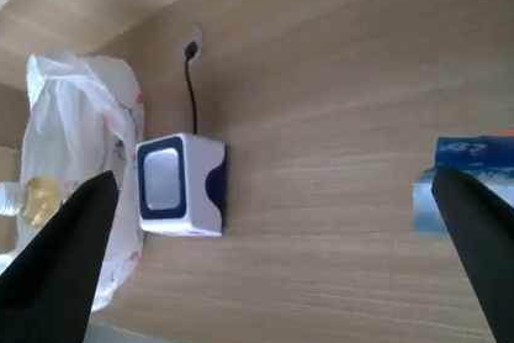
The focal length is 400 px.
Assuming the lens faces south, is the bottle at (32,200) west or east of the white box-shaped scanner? east
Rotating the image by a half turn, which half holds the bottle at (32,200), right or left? right
